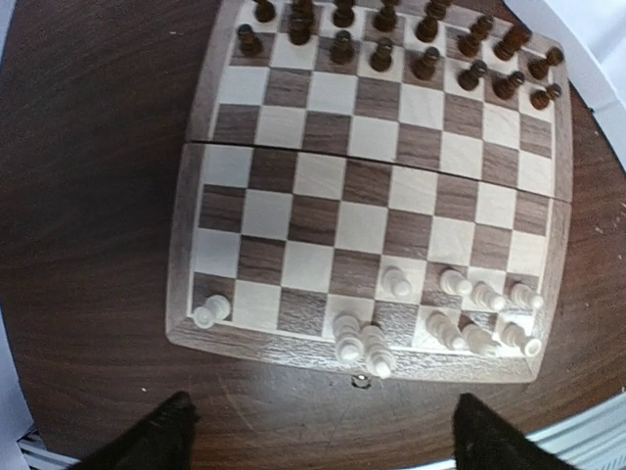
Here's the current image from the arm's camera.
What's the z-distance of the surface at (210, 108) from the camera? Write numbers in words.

Twenty-one centimetres.

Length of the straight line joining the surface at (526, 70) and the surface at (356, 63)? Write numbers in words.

Fourteen centimetres.

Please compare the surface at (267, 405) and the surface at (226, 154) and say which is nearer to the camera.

The surface at (226, 154).

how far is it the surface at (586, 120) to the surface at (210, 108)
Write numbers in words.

Thirty-two centimetres.

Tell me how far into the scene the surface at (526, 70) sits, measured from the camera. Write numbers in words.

Twenty centimetres.

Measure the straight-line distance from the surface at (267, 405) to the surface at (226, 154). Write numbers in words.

Nineteen centimetres.

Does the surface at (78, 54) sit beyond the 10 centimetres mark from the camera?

Yes.

